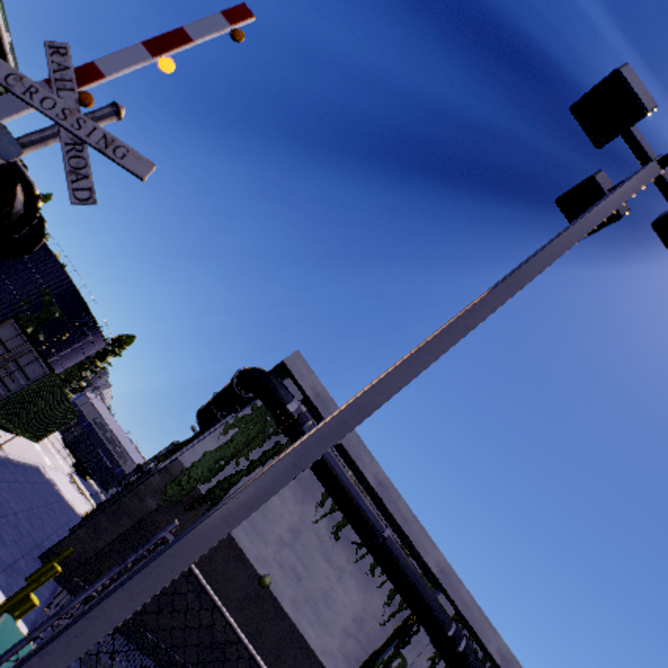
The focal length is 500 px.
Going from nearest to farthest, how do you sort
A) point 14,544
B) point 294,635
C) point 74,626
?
point 74,626, point 14,544, point 294,635

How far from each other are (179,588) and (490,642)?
11658mm

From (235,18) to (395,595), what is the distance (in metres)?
18.7

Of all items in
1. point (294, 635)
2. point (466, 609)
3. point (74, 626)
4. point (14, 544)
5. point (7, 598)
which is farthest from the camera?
point (466, 609)

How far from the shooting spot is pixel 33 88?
5246 mm

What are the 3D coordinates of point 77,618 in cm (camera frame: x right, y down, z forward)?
(-154, 171, 284)

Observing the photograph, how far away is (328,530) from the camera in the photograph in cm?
1835

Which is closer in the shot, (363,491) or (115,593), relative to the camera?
(115,593)

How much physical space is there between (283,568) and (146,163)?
15.6m

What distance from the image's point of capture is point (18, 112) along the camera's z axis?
5.25 metres

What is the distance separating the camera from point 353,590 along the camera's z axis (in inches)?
713

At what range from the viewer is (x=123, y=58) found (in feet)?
19.4

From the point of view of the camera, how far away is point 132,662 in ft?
43.5

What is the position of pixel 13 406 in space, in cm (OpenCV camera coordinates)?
(-1097, 252, 1635)

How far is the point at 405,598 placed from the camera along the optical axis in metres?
17.4

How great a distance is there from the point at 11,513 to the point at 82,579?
3.00 meters

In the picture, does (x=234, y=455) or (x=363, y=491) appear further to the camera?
(x=363, y=491)

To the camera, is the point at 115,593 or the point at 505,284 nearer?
the point at 115,593

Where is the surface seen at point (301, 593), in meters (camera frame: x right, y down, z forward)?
(-1.19, 9.25, 17.33)

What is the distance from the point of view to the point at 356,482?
19325 mm

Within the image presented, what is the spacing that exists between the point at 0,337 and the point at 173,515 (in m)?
8.03

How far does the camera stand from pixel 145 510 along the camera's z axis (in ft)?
51.3

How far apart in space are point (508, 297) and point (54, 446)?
66.1 m
